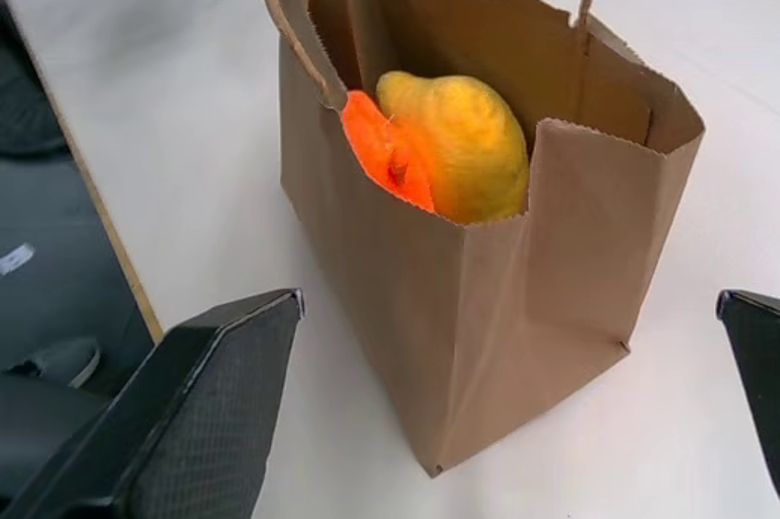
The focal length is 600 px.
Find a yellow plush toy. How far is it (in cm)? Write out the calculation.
Position in the image: (463, 131)
Endpoints: (422, 159), (510, 111)
Size in pixels = √((510 - 422)² + (159 - 111)²) = 100 px
Physical size ≈ 3.8 cm
Depth = focal length × physical size / size in pixels = 600 × 3.8 / 100 = 22.8 cm
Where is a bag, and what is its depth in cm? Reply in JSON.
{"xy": [487, 321], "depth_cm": 17.4}
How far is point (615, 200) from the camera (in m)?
0.176
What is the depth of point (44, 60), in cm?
43.1
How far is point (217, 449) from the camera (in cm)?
6.9
